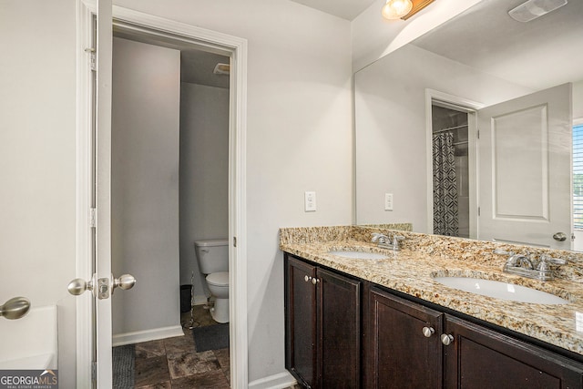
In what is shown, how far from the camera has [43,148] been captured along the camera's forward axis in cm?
78

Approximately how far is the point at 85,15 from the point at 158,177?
6.22 feet

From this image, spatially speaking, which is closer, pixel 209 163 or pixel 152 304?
pixel 152 304

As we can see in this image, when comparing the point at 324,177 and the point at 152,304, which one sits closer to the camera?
the point at 324,177

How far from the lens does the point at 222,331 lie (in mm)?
2826

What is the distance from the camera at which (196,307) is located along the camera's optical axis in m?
3.47

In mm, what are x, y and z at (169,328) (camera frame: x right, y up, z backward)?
(-1051, -1157, -2693)

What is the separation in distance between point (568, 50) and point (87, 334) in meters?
1.99

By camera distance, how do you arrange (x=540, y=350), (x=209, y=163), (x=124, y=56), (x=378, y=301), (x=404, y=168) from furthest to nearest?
(x=209, y=163)
(x=124, y=56)
(x=404, y=168)
(x=378, y=301)
(x=540, y=350)

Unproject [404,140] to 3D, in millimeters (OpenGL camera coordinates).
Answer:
(703, 333, -1934)

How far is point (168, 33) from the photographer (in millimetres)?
1671

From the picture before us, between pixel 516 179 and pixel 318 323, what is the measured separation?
3.77ft

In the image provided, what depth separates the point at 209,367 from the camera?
2180 millimetres

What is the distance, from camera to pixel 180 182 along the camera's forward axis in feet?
11.6

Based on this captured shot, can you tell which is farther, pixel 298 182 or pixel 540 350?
pixel 298 182

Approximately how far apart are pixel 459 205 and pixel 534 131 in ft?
1.54

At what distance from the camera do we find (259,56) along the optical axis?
1.91 meters

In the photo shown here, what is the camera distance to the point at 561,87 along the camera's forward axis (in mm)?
1208

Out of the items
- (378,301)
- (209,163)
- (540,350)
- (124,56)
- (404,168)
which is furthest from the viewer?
(209,163)

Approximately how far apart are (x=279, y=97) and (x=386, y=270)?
1242mm

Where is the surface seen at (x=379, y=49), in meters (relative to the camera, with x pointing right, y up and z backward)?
(0.57, 0.93, -2.01)

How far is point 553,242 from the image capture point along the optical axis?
1.23 metres

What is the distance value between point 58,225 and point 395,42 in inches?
76.1
